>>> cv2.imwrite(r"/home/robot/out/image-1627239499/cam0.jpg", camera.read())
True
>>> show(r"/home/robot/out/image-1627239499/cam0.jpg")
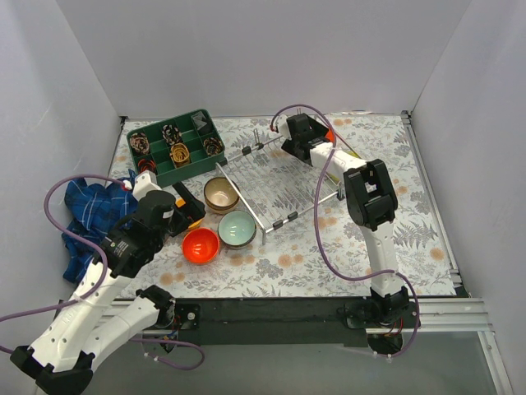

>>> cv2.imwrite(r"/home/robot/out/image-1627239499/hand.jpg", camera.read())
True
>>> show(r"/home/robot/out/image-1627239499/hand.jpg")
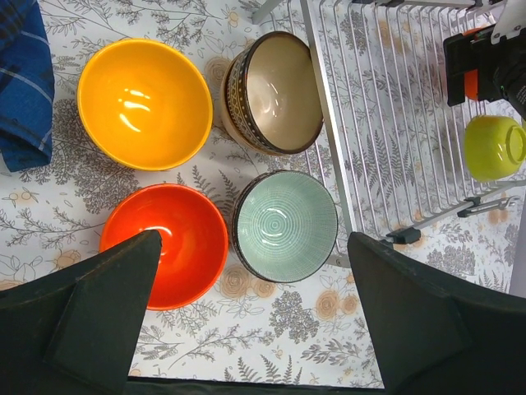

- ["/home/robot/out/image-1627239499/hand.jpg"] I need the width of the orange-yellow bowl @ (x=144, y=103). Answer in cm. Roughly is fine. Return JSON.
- {"answer_cm": 11}
